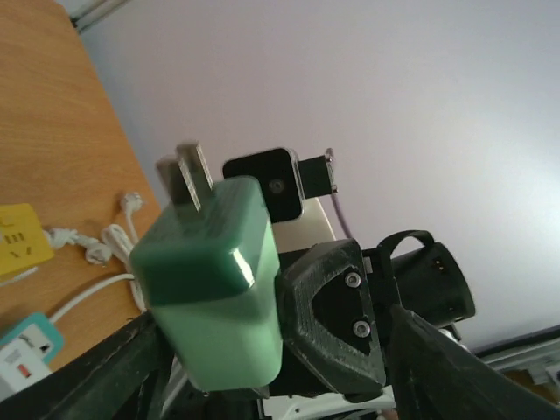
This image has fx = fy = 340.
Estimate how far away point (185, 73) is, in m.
0.716
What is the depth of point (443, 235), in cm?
68.3
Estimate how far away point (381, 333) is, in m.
0.170
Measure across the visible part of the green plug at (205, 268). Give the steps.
Actual size ≈ 6.5 cm
Endpoints: (194, 144), (216, 391)
Apparent size = √((216 - 194)² + (391 - 144)²) = 248 px
